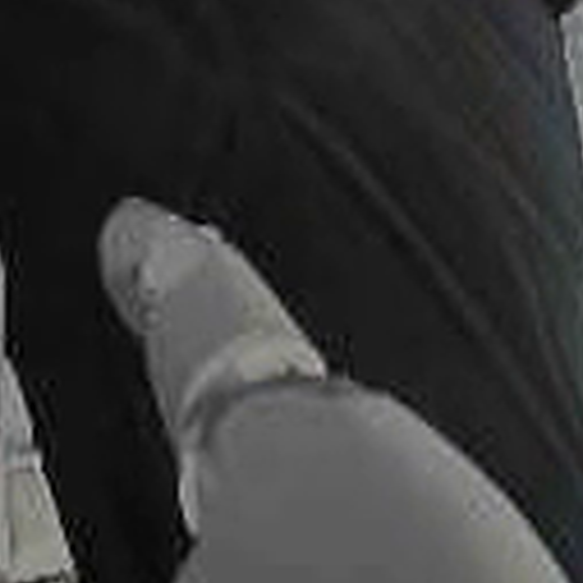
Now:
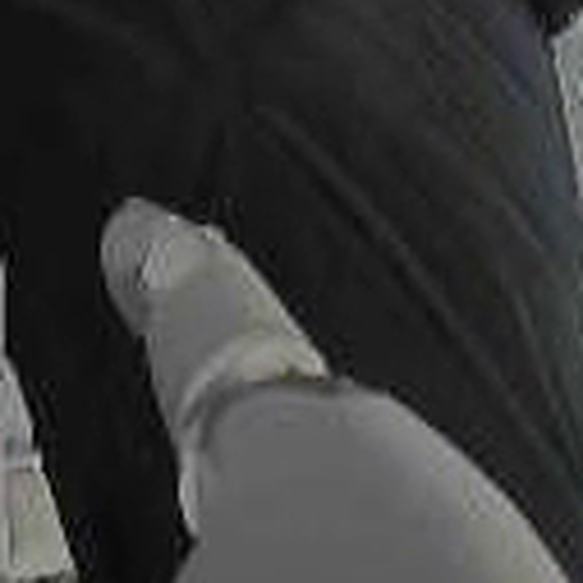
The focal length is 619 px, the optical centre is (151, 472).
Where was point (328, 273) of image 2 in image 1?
[340, 258]
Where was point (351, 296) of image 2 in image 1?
[363, 281]
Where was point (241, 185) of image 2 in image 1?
[249, 176]
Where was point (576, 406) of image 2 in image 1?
[582, 391]
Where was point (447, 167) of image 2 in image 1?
[457, 151]
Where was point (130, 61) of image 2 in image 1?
[145, 49]
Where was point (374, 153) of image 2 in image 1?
[384, 138]
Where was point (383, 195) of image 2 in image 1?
[394, 180]
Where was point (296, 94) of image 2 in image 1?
[307, 79]
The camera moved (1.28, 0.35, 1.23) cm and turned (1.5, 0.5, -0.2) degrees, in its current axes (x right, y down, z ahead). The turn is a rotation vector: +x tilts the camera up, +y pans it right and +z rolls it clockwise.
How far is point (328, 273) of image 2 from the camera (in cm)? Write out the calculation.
In image 1: (340, 258)
Lens distortion: too large to triangulate
Depth ≈ 81.7 cm
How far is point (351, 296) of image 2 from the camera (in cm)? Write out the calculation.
In image 1: (363, 281)
Lens distortion: too large to triangulate
Depth ≈ 83.3 cm
